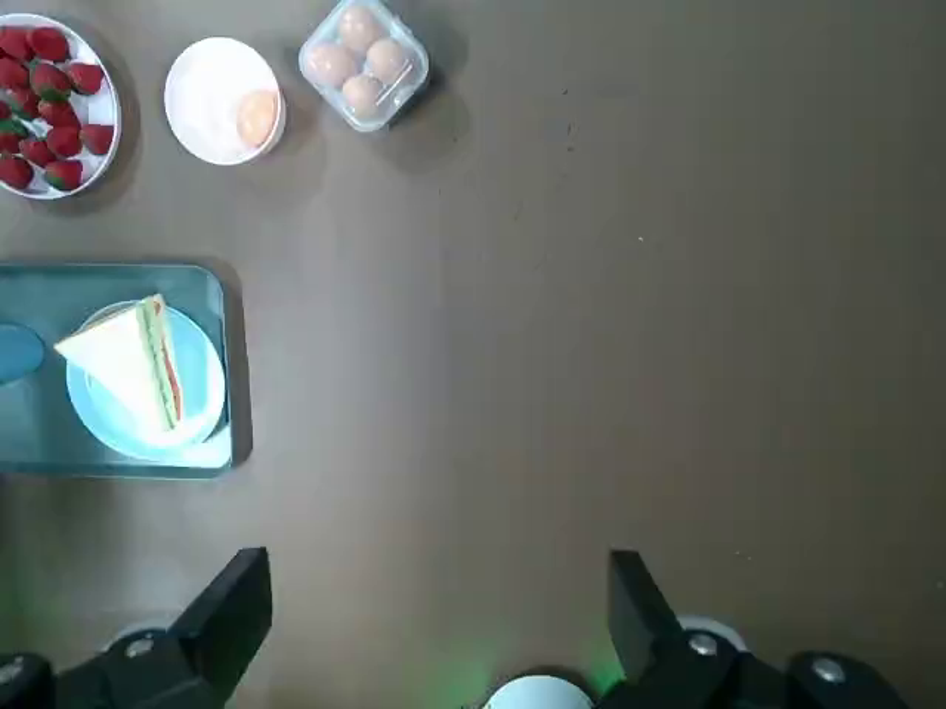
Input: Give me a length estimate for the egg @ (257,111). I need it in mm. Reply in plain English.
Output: The longest measurement of the egg @ (257,111) is around 53 mm.
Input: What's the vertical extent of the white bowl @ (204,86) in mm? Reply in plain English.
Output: The white bowl @ (204,86) stands 35 mm high.
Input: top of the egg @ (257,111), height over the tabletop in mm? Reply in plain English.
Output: The top of the egg @ (257,111) is 29 mm above the tabletop.
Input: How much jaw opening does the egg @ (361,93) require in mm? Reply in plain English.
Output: Side to side, the width of the egg @ (361,93) is about 34 mm.
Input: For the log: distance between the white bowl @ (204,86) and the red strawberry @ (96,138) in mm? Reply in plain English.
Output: A straight line from the white bowl @ (204,86) to the red strawberry @ (96,138) would be 137 mm long.
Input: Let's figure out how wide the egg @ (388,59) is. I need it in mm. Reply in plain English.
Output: Width-wise, the egg @ (388,59) comes in at 38 mm.
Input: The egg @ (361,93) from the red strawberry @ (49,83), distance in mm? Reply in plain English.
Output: The egg @ (361,93) and the red strawberry @ (49,83) sit about 329 mm from each other.
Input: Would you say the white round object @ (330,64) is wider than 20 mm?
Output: yes
